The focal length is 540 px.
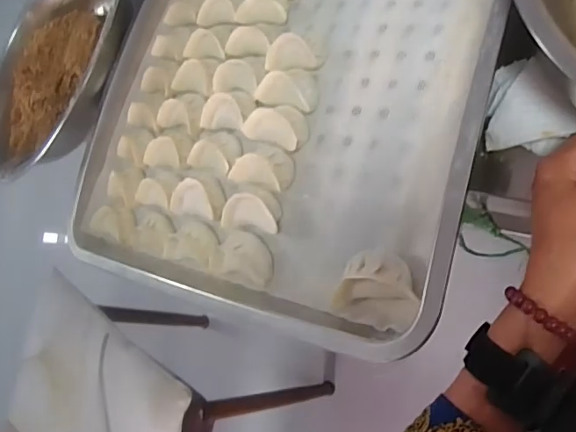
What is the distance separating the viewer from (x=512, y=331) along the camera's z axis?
261 mm

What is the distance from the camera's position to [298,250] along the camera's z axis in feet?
1.271

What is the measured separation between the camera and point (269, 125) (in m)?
0.416

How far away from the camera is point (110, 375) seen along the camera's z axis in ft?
2.221

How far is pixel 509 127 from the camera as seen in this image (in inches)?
12.81

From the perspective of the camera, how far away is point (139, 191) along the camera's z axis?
0.483 metres

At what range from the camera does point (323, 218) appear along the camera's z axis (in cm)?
38.8

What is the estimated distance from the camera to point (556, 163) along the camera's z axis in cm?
27.5

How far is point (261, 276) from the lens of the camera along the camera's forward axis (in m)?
0.394
